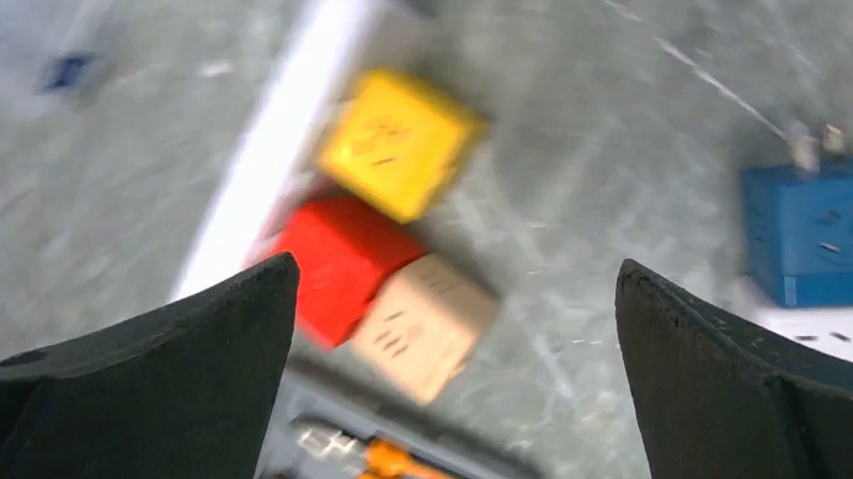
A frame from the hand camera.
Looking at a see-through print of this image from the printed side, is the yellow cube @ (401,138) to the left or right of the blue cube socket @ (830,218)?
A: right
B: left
B: left
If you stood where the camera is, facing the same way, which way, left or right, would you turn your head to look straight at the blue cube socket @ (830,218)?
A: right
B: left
A: right
